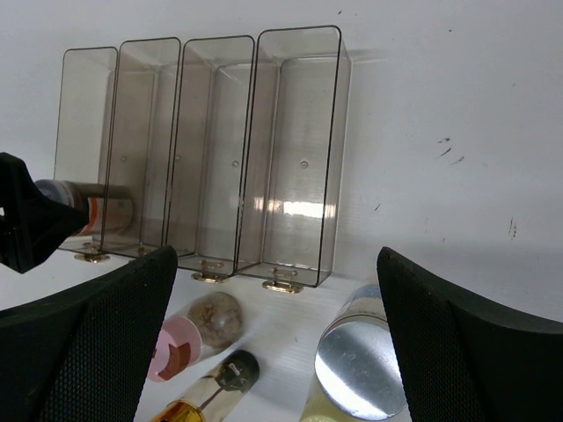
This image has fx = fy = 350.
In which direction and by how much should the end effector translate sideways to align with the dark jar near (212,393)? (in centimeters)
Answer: left: 6.1 centimeters
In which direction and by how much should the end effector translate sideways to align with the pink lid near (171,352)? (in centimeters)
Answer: left: 9.1 centimeters
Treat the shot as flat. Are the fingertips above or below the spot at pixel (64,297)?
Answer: above
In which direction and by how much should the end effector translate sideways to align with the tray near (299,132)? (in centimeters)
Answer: right: 1.5 centimeters
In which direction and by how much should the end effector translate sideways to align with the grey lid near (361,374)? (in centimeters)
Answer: right: 4.6 centimeters
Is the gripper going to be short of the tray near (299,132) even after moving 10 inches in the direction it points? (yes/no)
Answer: no
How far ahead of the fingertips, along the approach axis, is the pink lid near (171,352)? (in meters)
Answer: 0.010 meters
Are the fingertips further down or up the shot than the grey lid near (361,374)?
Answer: up
